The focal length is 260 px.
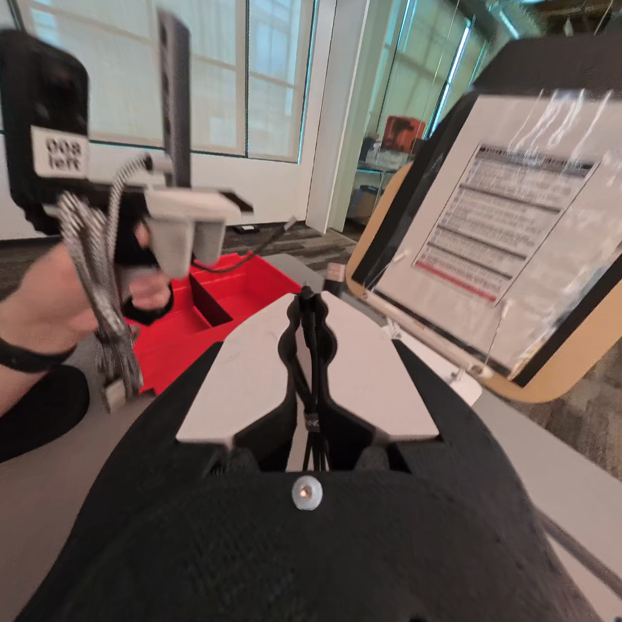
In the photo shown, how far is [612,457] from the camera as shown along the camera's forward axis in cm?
127.9

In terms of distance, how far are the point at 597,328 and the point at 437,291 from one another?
164 millimetres

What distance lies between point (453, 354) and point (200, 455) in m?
0.357

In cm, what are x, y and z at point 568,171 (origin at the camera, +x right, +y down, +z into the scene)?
(28.4, -15.4, 28.9)

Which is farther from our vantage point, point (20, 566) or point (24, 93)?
point (20, 566)

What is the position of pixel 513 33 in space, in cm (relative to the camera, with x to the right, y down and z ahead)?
(283.4, -389.1, 365.5)

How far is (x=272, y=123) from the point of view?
2868mm

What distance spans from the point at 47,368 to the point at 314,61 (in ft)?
12.014

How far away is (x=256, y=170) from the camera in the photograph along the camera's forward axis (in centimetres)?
293.9

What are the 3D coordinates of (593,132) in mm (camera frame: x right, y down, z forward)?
(298, -188, 275)

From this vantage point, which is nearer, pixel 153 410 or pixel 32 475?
pixel 153 410

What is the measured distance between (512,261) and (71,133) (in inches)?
17.83

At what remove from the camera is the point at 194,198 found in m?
0.166

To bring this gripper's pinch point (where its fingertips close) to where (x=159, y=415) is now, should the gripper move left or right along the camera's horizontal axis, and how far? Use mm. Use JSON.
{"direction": "left", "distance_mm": 39}

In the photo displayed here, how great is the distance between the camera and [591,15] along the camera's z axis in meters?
3.285

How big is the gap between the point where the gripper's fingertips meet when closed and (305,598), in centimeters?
11.8

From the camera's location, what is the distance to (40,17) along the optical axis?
164.8 centimetres

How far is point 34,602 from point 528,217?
43.7 centimetres

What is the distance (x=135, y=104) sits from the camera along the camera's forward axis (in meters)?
2.120

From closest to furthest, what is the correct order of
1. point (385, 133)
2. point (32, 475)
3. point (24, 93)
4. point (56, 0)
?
1. point (24, 93)
2. point (32, 475)
3. point (56, 0)
4. point (385, 133)

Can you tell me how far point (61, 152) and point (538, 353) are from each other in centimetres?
49.2

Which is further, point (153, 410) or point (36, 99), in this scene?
point (36, 99)

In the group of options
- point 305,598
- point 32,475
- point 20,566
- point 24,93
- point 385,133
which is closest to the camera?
point 305,598

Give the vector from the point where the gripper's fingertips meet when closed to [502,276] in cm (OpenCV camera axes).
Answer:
(24.3, -3.7, 18.3)

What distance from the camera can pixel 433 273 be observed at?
1.255 feet

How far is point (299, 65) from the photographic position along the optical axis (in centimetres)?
274.5

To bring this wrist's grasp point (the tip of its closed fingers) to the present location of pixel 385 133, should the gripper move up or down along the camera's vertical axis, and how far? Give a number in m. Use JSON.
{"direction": "up", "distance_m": 2.370}
